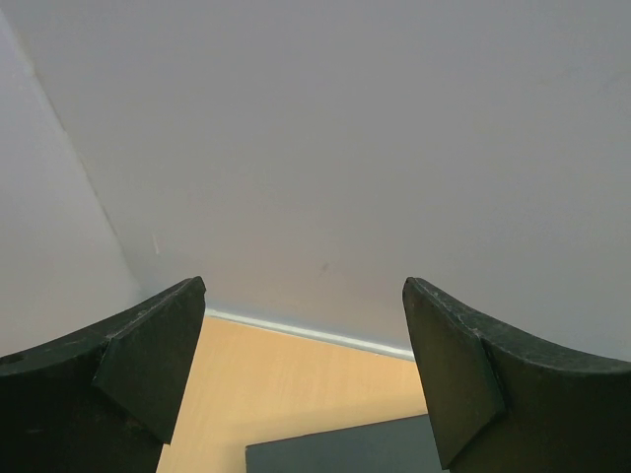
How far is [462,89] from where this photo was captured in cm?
21.3

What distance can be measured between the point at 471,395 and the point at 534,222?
9.03 inches

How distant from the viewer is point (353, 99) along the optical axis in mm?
231

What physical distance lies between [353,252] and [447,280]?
88 millimetres

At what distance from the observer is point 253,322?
46.3 cm

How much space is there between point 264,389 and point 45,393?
0.37 metres

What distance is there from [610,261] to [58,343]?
0.35 m

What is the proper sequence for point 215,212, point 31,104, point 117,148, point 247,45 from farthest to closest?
1. point 215,212
2. point 117,148
3. point 31,104
4. point 247,45

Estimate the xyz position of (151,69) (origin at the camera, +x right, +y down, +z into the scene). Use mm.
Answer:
(-104, -108, 239)

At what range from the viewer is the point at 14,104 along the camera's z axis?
0.806 ft

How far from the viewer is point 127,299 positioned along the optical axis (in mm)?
443

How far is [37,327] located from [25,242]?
0.250ft

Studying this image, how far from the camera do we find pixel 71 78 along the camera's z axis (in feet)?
0.83

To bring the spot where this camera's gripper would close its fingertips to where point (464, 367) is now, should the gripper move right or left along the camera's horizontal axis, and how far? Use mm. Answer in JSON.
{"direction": "right", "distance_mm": 41}

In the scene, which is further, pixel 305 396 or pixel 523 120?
pixel 305 396

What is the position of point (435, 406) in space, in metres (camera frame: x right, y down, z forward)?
(0.035, 0.049, 0.115)

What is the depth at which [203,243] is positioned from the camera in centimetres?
37.3

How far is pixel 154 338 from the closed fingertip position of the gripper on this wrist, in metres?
0.06

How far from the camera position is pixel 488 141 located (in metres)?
0.23

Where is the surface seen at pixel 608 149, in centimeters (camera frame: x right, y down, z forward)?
(17.1, -5.5, 22.4)

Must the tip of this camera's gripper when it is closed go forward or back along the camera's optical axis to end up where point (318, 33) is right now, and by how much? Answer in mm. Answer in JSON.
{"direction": "forward", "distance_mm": 56}

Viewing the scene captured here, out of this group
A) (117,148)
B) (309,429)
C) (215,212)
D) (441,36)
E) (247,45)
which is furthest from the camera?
(309,429)

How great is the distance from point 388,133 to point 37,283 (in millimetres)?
288

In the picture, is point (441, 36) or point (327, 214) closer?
point (441, 36)

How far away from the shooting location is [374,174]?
0.893 feet

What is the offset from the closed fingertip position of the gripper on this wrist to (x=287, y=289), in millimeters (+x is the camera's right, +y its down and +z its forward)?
(-27, 34, 259)

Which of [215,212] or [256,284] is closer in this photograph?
[215,212]
